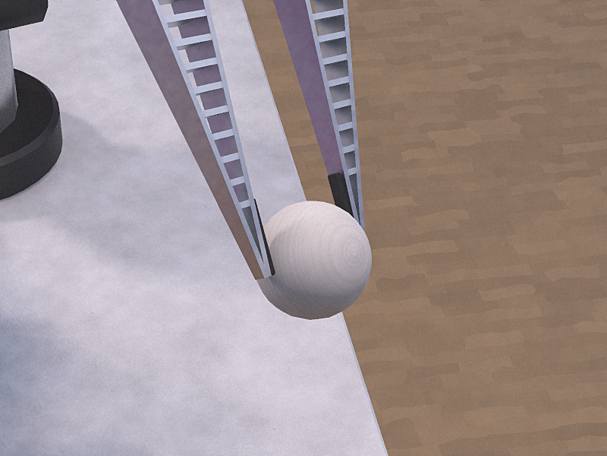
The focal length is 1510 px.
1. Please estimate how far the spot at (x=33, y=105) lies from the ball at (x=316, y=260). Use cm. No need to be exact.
About 62 cm apart.
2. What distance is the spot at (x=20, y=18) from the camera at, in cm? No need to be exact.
It's about 102 cm away.
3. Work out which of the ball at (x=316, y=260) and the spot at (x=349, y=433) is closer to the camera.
The ball at (x=316, y=260) is the nearer one.
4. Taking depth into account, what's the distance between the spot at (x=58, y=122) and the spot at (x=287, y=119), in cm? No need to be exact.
About 163 cm apart.
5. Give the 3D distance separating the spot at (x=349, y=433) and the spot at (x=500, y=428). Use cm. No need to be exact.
Roughly 126 cm in a straight line.
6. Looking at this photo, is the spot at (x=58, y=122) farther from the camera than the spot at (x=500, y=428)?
no
